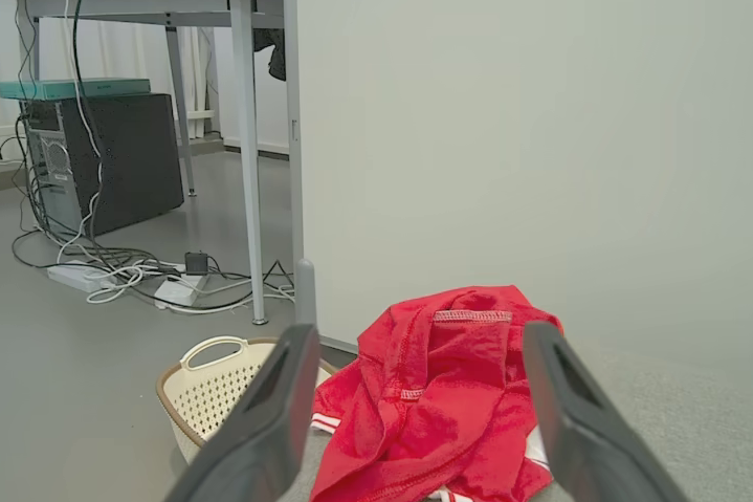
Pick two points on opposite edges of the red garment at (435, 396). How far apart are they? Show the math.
True size ≈ 13.2 cm
Edges: (435, 295), (435, 497)
Size in pixels = 497 − 295 = 202 px
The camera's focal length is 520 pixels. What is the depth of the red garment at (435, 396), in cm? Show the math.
Depth = focal length × true size / size in pixels = 520 × 13.2 / 202 = 34.0 cm
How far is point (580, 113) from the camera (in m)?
0.732
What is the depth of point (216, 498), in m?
0.068
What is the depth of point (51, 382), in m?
1.031
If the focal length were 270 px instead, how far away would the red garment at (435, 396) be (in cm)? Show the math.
Depth = focal length × true size / size in pixels = 270 × 13.2 / 202 = 17.6 cm
